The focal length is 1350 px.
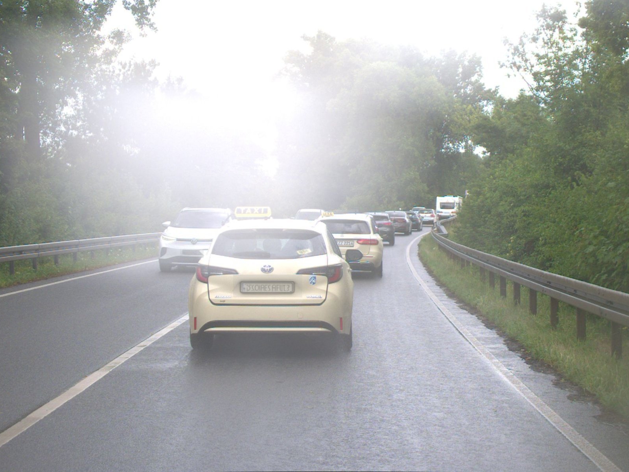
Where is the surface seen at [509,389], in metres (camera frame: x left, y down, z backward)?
(-1.70, 1.33, -11.75)

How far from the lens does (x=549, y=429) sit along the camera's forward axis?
9433mm

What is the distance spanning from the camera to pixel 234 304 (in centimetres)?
1347

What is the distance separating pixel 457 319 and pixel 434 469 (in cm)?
1150

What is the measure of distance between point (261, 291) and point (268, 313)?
232 millimetres

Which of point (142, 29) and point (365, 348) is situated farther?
point (142, 29)

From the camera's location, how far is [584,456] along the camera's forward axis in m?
8.48

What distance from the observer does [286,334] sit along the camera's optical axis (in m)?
13.4

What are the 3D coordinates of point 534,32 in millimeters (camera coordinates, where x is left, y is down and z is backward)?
(-9442, -8678, -57615)

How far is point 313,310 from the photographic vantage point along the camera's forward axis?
1342 cm

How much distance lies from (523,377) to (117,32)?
203 feet

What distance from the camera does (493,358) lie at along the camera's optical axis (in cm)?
1421

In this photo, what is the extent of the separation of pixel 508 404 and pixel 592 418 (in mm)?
947

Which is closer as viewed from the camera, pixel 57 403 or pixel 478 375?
pixel 57 403

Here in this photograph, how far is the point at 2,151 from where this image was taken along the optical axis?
107ft

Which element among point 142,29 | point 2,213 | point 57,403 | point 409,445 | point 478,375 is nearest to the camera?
point 409,445

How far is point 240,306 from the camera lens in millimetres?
13486

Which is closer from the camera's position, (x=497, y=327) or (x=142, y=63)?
(x=497, y=327)

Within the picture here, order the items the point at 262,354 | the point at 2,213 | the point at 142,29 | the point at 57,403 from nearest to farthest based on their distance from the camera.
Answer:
the point at 57,403 → the point at 262,354 → the point at 2,213 → the point at 142,29

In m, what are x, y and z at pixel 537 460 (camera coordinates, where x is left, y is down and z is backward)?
(-1.37, 1.37, -8.30)

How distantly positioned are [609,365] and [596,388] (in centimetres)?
181

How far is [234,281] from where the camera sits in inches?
532

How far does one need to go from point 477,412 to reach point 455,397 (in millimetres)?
667
